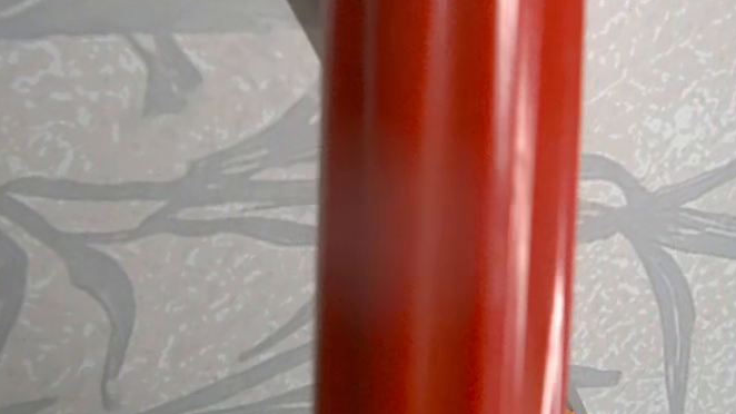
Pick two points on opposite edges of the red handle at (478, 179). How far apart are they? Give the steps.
Real span ≈ 2.3 cm
Edge pixels: (322, 174), (576, 183)
Span in pixels = sqrt((576 - 322)^2 + (183 - 174)^2) = 254 px
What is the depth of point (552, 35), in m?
0.07
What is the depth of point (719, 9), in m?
0.55
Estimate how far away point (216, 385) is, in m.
0.52
